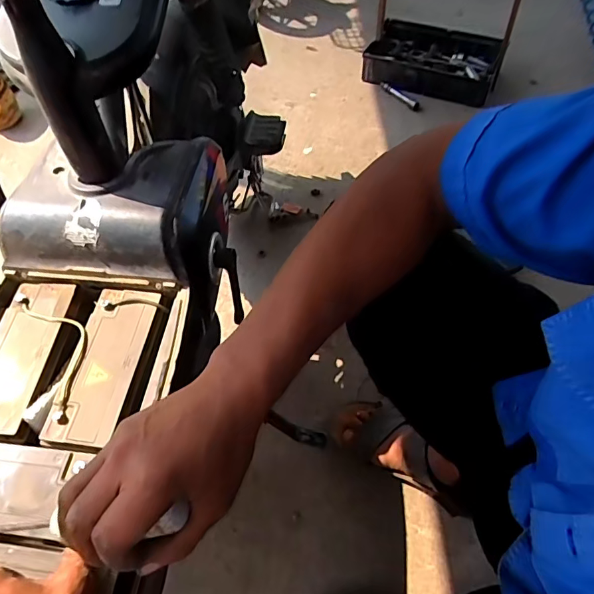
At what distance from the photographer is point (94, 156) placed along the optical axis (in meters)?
0.487

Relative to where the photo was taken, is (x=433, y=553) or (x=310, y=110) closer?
(x=433, y=553)

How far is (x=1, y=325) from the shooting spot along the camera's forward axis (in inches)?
19.37

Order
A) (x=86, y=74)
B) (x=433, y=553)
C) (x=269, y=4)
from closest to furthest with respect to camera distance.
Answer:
(x=86, y=74) < (x=433, y=553) < (x=269, y=4)

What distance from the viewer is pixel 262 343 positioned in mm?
322

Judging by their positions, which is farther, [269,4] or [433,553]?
[269,4]

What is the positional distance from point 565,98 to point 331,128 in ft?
2.717

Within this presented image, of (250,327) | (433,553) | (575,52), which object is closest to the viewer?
(250,327)

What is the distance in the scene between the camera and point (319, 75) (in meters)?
1.101

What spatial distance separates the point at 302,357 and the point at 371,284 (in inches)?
3.20

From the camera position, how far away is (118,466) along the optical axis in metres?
0.263

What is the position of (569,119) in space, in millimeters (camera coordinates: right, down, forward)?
(156, -101, 256)

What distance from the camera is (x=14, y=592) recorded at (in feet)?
0.920

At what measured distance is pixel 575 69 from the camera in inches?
40.20

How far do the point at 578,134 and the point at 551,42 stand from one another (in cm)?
99.5

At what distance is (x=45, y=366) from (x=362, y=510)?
472 mm

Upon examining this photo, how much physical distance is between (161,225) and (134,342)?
0.423 ft

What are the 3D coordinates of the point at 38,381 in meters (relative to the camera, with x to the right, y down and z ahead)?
(-0.266, 0.087, 0.459)

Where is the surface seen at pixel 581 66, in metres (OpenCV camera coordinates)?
(0.652, -0.527, 1.021)

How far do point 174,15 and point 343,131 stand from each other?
0.519m

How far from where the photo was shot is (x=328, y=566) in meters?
0.618

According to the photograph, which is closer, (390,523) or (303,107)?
(390,523)

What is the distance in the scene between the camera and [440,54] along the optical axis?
101.2 cm
